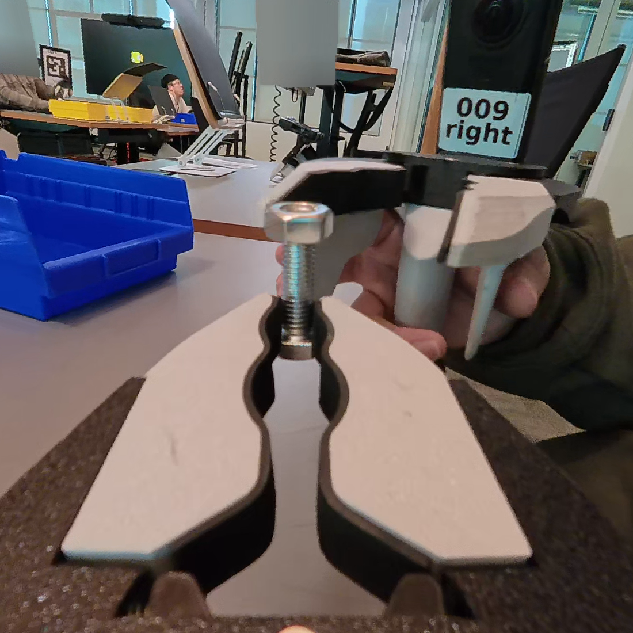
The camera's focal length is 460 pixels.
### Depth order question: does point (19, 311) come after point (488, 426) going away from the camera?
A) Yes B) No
A

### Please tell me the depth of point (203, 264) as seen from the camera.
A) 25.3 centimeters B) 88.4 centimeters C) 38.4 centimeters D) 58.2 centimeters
D

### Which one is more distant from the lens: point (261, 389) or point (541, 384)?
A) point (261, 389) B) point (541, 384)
B

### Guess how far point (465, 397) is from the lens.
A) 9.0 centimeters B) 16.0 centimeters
A

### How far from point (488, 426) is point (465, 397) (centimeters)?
0.7 centimeters

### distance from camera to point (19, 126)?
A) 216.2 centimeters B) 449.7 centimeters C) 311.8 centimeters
C

